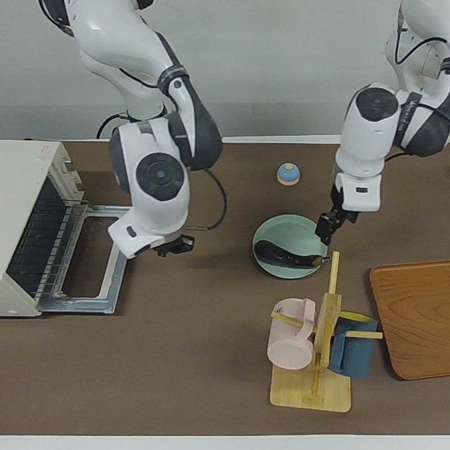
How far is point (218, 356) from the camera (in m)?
0.872
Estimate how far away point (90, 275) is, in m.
0.966
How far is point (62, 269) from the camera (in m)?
0.911
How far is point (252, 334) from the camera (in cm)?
90.1
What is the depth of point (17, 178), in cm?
87.8
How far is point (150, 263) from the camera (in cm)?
99.7
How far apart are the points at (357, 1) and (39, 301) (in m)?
1.427
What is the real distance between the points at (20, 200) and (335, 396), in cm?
75.6
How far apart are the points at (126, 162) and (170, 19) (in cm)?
116.4
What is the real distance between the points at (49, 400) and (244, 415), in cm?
38.9
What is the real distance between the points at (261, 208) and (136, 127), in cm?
50.8
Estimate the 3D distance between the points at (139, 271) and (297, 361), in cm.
48.0
